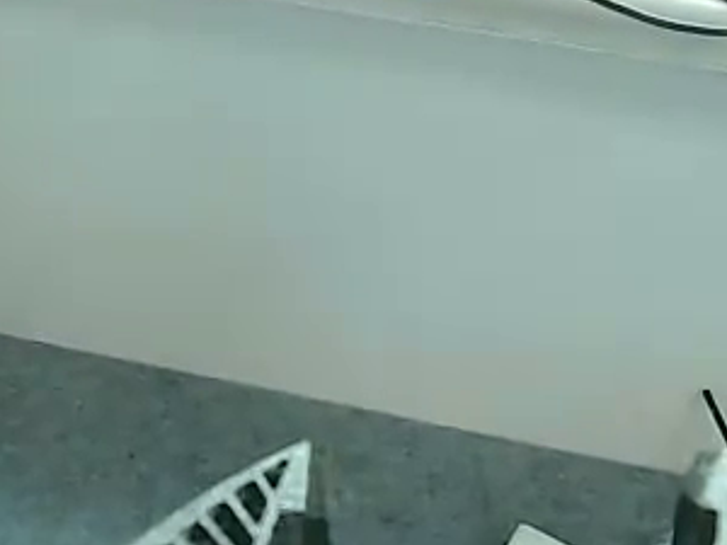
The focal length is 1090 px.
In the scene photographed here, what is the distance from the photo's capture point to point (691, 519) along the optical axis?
11.5 cm

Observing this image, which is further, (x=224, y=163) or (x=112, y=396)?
(x=112, y=396)

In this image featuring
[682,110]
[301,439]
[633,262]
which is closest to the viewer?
[682,110]

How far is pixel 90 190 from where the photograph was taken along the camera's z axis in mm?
552

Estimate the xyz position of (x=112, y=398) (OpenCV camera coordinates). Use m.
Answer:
(-0.135, 0.068, 0.595)

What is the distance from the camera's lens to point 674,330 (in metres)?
0.505

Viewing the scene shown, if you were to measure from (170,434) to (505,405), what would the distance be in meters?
0.175

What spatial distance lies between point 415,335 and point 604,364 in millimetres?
95

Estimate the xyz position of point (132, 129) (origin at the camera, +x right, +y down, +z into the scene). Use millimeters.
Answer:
(-109, -67, 521)

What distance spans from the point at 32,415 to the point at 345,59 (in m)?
0.265

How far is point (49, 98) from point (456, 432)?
26.5cm

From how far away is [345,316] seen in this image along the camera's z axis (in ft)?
1.822

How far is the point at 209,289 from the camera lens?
570mm

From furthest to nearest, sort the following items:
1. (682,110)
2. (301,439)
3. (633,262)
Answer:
(301,439) > (633,262) > (682,110)

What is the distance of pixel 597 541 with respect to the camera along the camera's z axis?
20.57 inches

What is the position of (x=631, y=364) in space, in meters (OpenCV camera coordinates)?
(0.130, 0.045, 0.524)

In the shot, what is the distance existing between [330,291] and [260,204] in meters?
0.057

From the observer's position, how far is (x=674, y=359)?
514 millimetres

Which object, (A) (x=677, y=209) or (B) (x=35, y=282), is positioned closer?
(A) (x=677, y=209)

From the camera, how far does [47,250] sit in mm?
586

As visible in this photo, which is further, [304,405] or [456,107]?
[304,405]

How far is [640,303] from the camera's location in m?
0.501

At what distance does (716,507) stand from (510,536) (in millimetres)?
400
